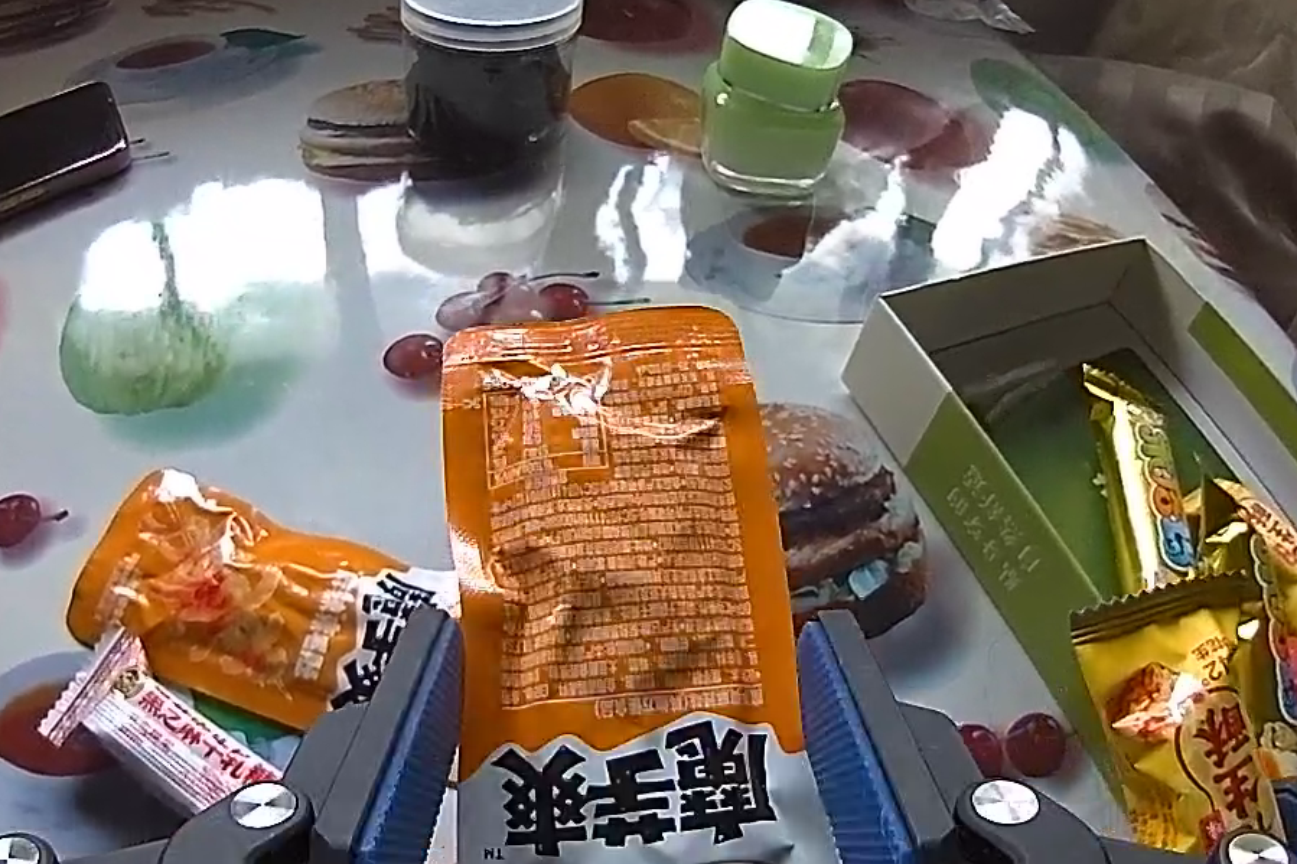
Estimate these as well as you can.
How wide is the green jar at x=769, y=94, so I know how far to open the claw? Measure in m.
0.053 meters.

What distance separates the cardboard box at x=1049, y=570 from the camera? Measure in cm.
20.7 centimeters.

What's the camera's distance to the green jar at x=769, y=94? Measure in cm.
30.9 centimeters.

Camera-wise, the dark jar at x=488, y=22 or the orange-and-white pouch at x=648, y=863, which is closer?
The orange-and-white pouch.

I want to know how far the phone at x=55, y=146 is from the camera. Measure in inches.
11.7 inches.

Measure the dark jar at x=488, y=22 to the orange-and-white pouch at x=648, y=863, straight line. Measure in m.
0.276 meters.

